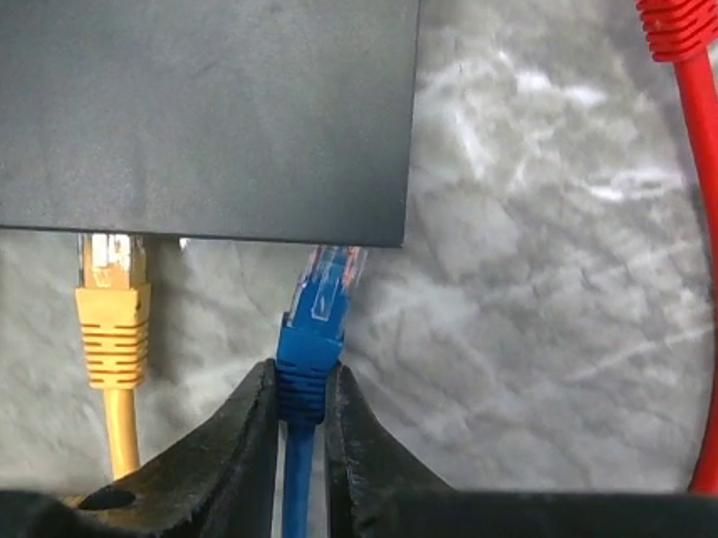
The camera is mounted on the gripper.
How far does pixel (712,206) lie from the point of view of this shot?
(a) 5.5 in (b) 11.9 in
(a) 5.5 in
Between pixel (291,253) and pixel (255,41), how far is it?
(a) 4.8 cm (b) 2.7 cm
(a) 4.8 cm
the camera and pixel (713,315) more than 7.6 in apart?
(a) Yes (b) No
(b) No
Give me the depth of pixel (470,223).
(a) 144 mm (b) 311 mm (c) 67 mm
(a) 144 mm
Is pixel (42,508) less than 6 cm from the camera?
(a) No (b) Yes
(b) Yes
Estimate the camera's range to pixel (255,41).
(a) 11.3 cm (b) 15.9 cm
(a) 11.3 cm
